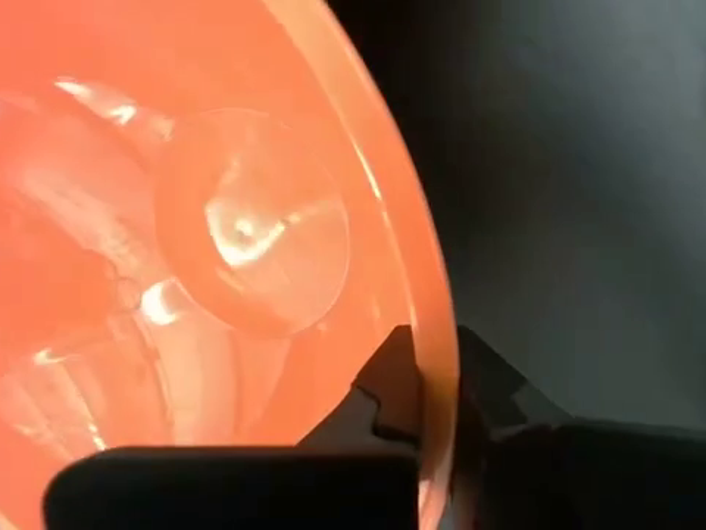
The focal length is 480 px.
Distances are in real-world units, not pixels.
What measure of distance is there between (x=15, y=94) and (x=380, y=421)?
16.8 cm

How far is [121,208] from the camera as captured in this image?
170 millimetres

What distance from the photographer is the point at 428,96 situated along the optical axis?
216 millimetres

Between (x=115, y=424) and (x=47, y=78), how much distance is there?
0.119 m

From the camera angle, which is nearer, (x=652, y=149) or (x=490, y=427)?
(x=490, y=427)

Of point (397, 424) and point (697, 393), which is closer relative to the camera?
point (397, 424)

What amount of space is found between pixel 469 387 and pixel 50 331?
0.169 meters

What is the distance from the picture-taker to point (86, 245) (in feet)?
0.581

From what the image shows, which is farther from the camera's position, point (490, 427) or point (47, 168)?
point (47, 168)

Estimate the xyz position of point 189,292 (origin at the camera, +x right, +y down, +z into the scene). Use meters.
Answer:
(-0.058, 0.010, 0.171)

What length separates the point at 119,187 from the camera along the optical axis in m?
0.168

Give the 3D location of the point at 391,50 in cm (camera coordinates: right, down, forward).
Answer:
(1.7, -9.5, 21.1)

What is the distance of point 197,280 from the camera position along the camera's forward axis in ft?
0.549

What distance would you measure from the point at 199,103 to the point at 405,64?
0.106 m

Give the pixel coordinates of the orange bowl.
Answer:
(144, 221)

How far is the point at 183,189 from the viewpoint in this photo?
0.160 m

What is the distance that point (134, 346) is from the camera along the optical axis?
0.577ft

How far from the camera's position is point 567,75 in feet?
0.670
